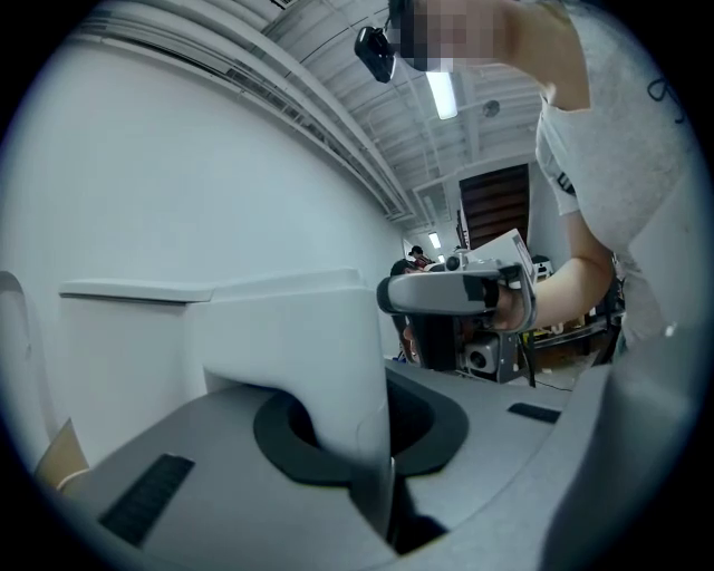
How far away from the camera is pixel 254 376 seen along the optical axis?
62 mm

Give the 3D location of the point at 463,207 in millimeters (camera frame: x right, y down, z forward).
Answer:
(1886, -1370, 2572)

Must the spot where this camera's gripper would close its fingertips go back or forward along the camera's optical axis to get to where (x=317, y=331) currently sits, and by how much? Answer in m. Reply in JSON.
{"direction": "back", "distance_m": 0.052}

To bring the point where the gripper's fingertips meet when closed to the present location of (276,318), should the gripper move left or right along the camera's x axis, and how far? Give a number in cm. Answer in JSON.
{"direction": "left", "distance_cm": 3.9}

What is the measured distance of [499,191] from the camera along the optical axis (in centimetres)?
209.4

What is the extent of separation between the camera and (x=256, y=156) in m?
0.928

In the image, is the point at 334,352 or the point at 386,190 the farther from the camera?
the point at 386,190

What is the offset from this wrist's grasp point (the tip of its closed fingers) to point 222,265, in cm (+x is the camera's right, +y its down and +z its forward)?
(-70.2, -14.9, 61.7)

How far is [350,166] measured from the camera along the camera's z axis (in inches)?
68.06

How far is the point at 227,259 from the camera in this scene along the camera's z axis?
0.749m

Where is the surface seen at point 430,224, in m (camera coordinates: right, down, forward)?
(1.583, -1.315, 3.418)

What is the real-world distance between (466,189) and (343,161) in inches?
83.34

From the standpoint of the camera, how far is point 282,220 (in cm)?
109.0

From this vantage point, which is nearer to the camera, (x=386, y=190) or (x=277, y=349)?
(x=277, y=349)

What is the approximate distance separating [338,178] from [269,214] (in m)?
1.173

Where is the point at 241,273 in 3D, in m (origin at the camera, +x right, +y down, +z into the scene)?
(-0.632, -0.058, 0.809)

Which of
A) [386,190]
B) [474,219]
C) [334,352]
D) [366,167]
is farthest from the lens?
[474,219]

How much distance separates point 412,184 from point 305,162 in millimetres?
1713

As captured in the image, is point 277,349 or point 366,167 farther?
point 366,167

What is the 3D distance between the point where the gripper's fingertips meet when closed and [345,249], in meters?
1.622

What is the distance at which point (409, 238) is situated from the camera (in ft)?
12.188

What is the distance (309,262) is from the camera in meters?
1.246

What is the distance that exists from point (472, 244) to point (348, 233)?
2656 mm

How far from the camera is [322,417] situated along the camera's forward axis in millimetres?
61

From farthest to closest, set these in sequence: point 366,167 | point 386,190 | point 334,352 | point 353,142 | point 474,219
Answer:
point 474,219 > point 386,190 > point 366,167 > point 353,142 > point 334,352

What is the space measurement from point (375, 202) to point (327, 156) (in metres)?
1.108

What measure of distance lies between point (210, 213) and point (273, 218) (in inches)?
16.32
